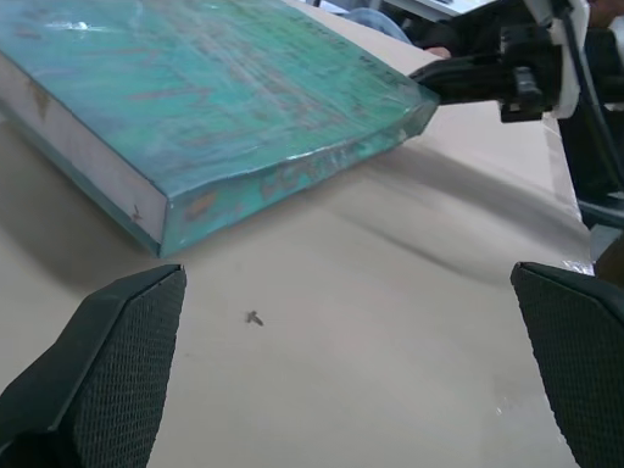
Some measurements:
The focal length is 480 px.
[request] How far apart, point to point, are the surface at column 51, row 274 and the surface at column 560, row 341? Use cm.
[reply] around 16.7 centimetres
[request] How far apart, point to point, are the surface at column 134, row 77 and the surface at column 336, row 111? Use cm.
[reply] around 10.8 centimetres
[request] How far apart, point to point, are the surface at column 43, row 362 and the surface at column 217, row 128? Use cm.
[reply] around 16.3 centimetres
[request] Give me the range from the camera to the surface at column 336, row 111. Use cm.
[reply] around 27.1 centimetres
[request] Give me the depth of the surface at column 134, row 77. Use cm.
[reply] around 22.4 centimetres
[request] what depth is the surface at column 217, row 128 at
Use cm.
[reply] around 21.2 centimetres
